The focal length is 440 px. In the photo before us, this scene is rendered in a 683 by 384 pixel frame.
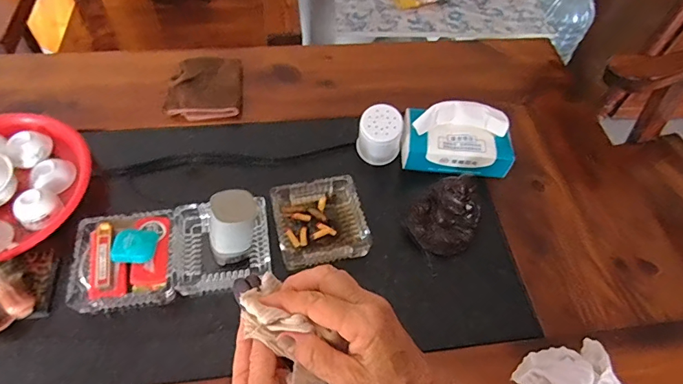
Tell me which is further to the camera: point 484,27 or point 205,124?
point 484,27

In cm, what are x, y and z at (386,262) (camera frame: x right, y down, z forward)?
(6.2, 9.7, 61.0)

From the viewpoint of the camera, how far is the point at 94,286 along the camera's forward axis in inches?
20.86

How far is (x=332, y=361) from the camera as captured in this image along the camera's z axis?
28.4cm

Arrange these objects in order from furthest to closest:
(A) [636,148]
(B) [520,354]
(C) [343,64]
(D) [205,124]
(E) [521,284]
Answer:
1. (A) [636,148]
2. (C) [343,64]
3. (D) [205,124]
4. (E) [521,284]
5. (B) [520,354]

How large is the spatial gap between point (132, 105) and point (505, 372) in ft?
2.221

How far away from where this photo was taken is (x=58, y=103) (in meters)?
0.729

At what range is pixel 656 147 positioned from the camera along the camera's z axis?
1.166 m

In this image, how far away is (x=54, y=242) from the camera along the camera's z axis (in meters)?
0.598

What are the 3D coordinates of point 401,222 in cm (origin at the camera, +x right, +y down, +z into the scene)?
(8.6, 4.3, 63.3)

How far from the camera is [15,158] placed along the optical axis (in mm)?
636

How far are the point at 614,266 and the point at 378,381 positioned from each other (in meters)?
0.491

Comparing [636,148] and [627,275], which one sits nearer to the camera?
[627,275]

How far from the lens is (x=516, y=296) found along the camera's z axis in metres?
0.592

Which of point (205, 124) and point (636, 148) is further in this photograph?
point (636, 148)

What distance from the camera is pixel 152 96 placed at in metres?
0.738

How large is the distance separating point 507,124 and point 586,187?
176 mm

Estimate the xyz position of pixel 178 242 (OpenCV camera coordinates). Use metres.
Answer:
(-0.220, 0.067, 0.597)

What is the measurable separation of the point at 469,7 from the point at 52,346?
1.182 m

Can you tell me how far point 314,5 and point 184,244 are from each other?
4.172 feet

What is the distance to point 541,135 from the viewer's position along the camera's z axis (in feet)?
2.436

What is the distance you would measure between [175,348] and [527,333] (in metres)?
0.439

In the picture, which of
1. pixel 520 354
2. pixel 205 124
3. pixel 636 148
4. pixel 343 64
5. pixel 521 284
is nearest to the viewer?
pixel 520 354
